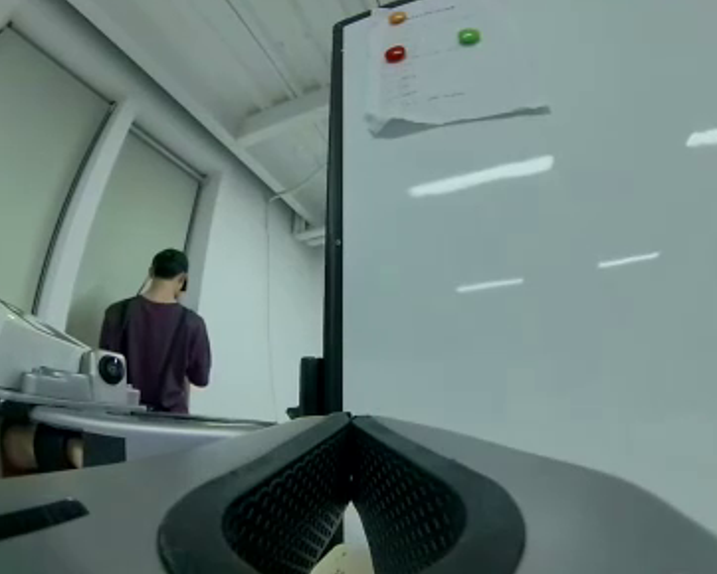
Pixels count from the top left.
Can you tell me which is farther away, pixel (541, 50) or pixel (175, 270)?
Pixel (175, 270)
Is pixel (385, 307) located more distant from the camera compared to pixel (264, 268)? True or false?
False
Give me the depth of pixel (405, 280).
262 mm
Based on this photo, what's the distance between pixel (175, 270) and pixel (541, 50)?
1404 mm
Please estimate how far pixel (264, 268) lies from pixel (405, 280).
2032 mm
